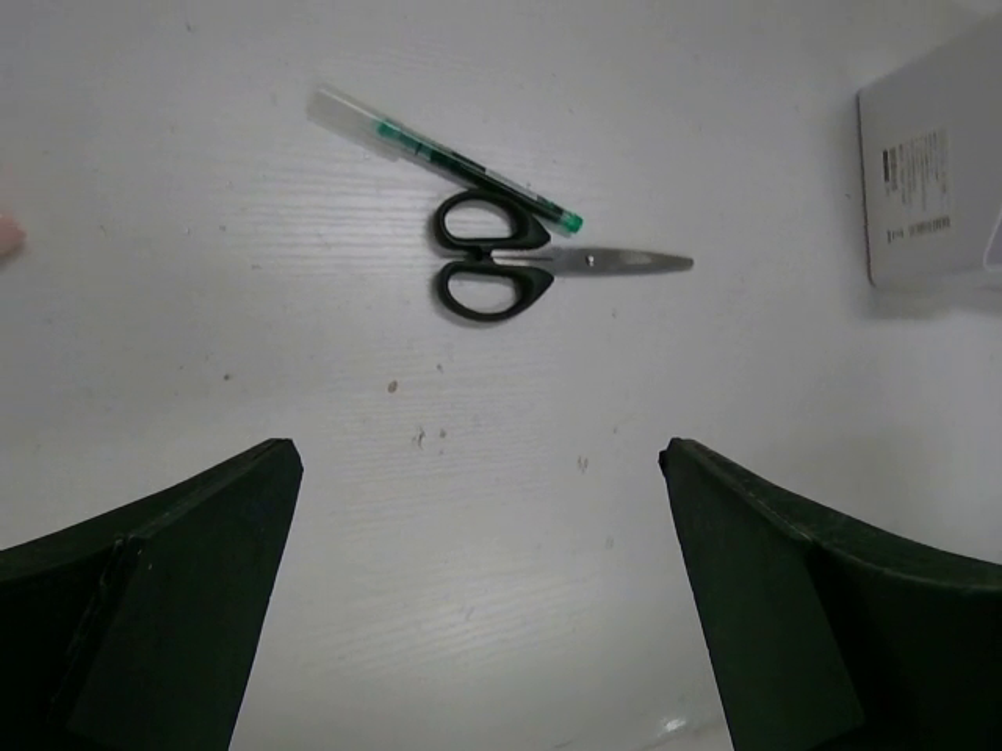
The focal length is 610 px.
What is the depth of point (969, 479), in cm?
45.9
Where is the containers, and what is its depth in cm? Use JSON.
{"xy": [940, 171], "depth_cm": 37.3}
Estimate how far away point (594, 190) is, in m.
0.333
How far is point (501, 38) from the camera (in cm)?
31.4
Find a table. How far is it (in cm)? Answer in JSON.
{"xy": [470, 517], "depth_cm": 29.7}
